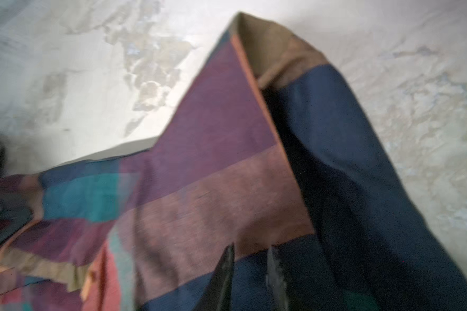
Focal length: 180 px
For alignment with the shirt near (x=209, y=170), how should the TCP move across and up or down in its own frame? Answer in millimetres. 20 left, 40 up
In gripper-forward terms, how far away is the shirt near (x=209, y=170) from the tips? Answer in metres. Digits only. 0.019
